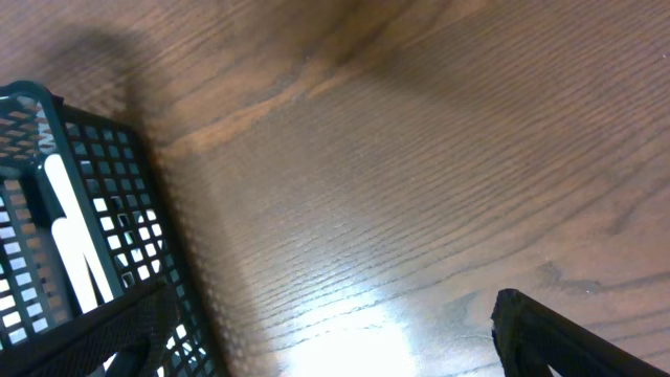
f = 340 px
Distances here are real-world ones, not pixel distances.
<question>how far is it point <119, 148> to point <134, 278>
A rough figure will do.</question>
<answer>Between point <119, 148> and point <134, 278>, the distance is 10 cm.</answer>
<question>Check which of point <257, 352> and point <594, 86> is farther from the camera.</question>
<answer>Comparing point <594, 86> and point <257, 352>, the more distant object is point <257, 352>.</answer>
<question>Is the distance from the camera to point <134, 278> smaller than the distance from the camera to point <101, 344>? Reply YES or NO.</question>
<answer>NO.</answer>
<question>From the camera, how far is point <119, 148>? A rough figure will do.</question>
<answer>Point <119, 148> sits 25 cm from the camera.</answer>
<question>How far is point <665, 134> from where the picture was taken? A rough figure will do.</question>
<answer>The photo places point <665, 134> at a depth of 22 cm.</answer>
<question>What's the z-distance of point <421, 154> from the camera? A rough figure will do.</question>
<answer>In camera coordinates, point <421, 154> has a depth of 24 cm.</answer>
